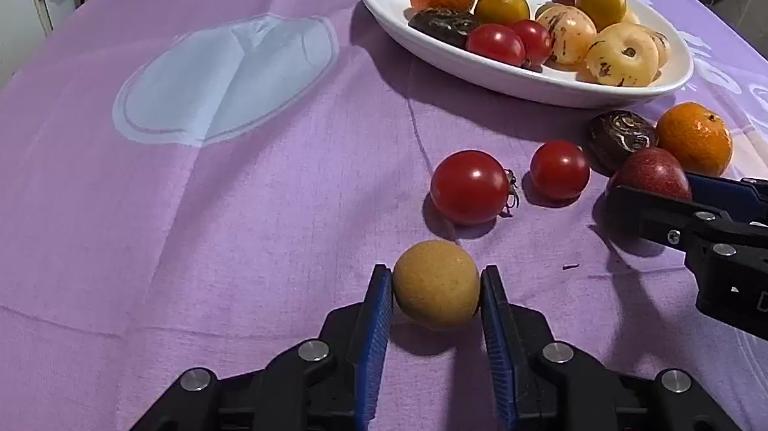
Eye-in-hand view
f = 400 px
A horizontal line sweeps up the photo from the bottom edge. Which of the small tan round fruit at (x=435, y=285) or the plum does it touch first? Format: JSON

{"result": "the small tan round fruit"}

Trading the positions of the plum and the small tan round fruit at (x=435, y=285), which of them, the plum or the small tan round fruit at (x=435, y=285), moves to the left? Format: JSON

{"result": "the plum"}

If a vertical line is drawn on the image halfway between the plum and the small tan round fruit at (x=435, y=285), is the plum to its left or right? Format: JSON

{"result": "right"}

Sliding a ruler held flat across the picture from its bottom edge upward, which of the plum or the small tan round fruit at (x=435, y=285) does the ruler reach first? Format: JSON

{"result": "the small tan round fruit"}

